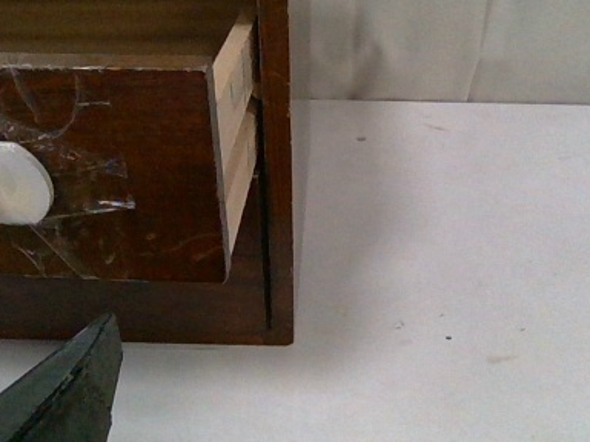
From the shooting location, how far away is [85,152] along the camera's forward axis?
0.186 metres

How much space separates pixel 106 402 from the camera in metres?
0.097

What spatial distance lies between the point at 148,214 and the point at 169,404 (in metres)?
0.161

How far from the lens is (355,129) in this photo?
1.946 ft

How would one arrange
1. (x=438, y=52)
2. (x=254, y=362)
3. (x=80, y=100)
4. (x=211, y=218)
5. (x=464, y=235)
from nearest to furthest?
1. (x=80, y=100)
2. (x=211, y=218)
3. (x=254, y=362)
4. (x=464, y=235)
5. (x=438, y=52)

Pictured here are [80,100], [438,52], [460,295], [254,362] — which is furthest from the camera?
[438,52]

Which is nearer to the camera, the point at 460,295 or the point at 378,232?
the point at 460,295

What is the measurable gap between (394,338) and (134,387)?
0.488 ft

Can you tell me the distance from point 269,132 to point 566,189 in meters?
0.330

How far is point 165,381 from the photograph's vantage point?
1.104 ft

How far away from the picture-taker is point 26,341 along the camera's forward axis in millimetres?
360

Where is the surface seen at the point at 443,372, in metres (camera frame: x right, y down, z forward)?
(0.083, 0.084, 0.342)

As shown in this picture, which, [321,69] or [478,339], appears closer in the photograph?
[478,339]

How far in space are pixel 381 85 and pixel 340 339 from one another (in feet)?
1.158

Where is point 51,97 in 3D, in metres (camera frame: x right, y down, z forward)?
(-0.070, -0.036, 0.176)

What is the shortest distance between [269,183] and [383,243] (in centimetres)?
17.5

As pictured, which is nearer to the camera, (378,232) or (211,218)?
(211,218)

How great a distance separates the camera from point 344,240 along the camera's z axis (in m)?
0.447

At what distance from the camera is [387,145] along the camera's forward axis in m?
0.568

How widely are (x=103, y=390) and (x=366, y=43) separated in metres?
0.559

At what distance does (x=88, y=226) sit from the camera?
0.666ft

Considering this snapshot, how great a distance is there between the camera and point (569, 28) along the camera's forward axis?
0.578 metres

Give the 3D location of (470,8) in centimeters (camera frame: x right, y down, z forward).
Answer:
(16.9, -20.4, 57.1)
